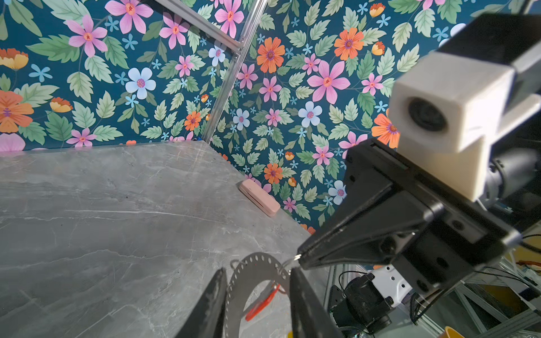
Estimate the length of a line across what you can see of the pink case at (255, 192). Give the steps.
True size ≈ 16.0 cm
Opposite edges: (243, 181), (276, 211)
Apparent size = √((276 − 243)² + (211 − 181)²) = 45 px
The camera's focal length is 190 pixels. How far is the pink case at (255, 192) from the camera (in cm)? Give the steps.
Depth = focal length × true size ÷ apparent size = 190 × 16.0 ÷ 45 = 67.6 cm
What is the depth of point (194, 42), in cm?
61.5
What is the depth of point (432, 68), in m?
0.079
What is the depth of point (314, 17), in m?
0.648
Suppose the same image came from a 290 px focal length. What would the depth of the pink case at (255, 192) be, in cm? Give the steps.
Depth = focal length × true size ÷ apparent size = 290 × 16.0 ÷ 45 = 103.1 cm
